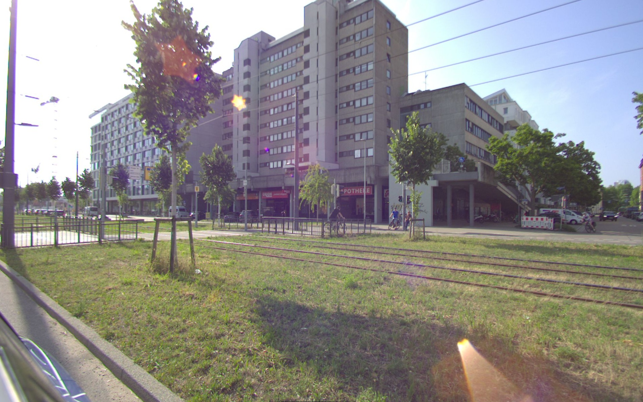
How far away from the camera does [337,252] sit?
12.1 meters

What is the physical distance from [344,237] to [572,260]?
10096 mm

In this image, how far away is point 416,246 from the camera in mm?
13875

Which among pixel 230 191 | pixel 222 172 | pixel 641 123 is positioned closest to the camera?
pixel 641 123

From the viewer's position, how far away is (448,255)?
11.4 m

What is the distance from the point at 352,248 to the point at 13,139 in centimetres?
1358

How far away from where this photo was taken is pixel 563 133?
3278 centimetres

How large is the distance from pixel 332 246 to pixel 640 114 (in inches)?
450

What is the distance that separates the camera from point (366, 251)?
12209mm

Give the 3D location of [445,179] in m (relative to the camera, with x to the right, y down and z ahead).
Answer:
(13.07, -1.98, 33.90)

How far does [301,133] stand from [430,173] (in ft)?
161

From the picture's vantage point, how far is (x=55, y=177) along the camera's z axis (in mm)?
59574

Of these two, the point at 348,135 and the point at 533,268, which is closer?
the point at 533,268

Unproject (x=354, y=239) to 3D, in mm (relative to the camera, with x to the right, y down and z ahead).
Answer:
(1988, 1995, 17472)

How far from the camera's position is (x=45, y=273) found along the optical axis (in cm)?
712

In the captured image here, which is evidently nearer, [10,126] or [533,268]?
[533,268]

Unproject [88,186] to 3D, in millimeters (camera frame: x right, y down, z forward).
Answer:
(-31478, -1771, 46043)

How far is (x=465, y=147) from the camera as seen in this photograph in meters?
52.8

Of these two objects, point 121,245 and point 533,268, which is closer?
point 533,268

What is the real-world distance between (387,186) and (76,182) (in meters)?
45.5

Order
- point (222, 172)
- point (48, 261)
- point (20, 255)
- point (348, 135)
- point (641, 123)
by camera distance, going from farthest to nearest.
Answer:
point (348, 135), point (222, 172), point (641, 123), point (20, 255), point (48, 261)

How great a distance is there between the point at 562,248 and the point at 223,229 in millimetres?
20115

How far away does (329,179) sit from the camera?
42617 millimetres
